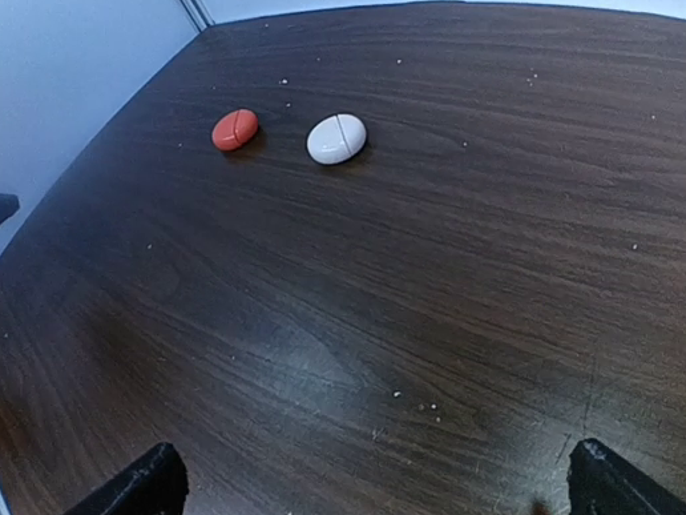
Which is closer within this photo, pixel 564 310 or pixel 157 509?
pixel 157 509

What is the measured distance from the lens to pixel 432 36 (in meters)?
0.43

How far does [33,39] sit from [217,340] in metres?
0.64

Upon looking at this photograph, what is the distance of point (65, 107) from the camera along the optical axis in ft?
2.11

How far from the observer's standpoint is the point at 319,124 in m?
0.41

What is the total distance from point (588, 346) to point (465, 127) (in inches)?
7.75

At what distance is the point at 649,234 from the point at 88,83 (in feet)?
2.69

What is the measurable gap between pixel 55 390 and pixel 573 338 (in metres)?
0.41

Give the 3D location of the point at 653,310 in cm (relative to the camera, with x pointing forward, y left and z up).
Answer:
(20.1, -16.6, -3.1)

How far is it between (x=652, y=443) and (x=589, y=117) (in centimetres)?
23.4

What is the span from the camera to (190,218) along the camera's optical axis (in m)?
0.40

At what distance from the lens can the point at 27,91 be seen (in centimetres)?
58.0

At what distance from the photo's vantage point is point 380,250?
296 millimetres

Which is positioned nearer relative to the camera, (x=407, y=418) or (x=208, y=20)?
(x=407, y=418)

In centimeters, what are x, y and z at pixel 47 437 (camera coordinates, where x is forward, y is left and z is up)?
(31.7, 26.0, -15.9)

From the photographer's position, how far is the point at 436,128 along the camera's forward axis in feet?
1.13

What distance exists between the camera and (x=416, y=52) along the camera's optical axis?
42.0cm

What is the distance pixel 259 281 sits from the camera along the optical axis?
32.1cm

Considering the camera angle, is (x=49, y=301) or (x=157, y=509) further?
(x=49, y=301)

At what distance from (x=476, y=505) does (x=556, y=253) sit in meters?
0.15

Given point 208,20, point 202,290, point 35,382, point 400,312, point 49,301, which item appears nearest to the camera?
point 400,312

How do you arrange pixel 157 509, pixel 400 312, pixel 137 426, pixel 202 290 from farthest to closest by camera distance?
pixel 202 290 → pixel 137 426 → pixel 400 312 → pixel 157 509

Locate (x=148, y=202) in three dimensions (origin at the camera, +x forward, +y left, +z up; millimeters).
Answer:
(448, 208, 56)
